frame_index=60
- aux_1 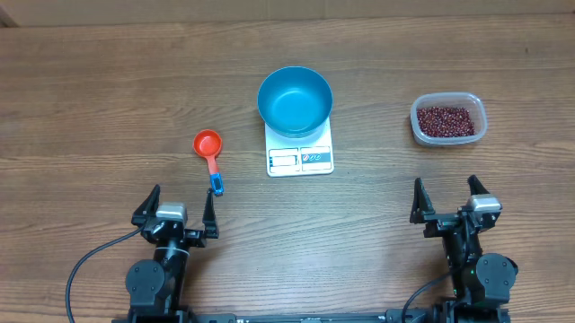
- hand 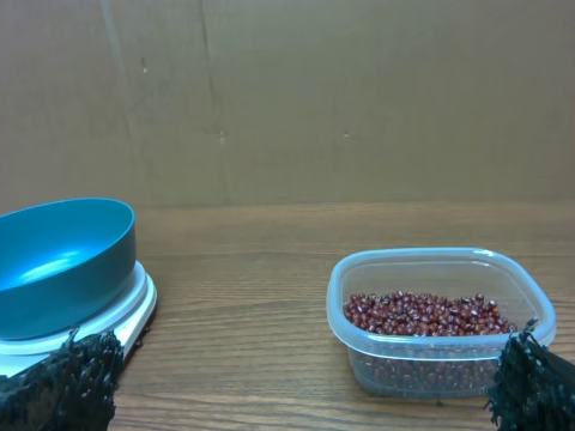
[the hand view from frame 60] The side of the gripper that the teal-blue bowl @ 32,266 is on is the left.
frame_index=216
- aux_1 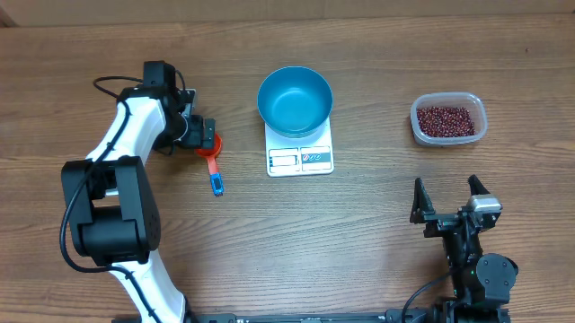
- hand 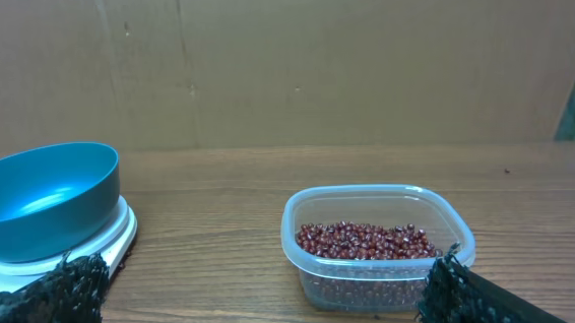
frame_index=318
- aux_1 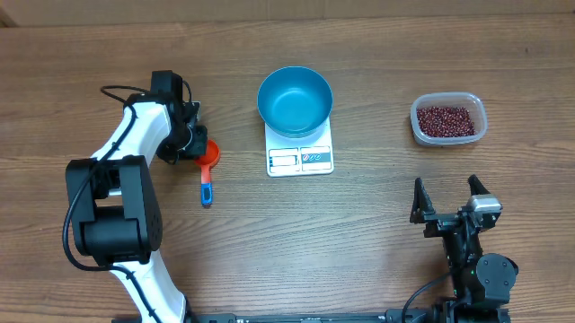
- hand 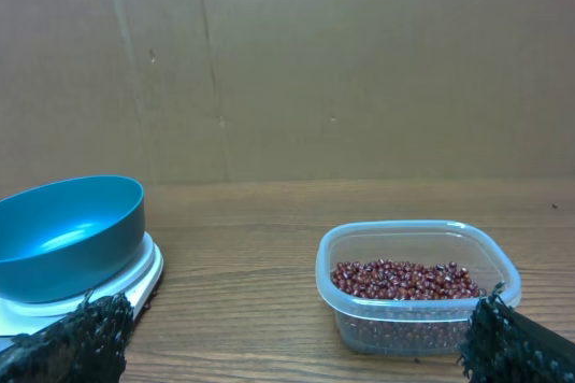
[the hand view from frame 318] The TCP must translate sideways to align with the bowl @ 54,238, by 29 centimetres to the left.
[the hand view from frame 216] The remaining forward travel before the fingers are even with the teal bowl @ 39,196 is 27 centimetres.
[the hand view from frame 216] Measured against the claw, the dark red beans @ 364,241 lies right.
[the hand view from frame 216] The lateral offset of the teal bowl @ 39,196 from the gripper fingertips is 29 centimetres to the left.
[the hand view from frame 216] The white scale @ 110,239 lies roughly 32 centimetres from the fingertips.
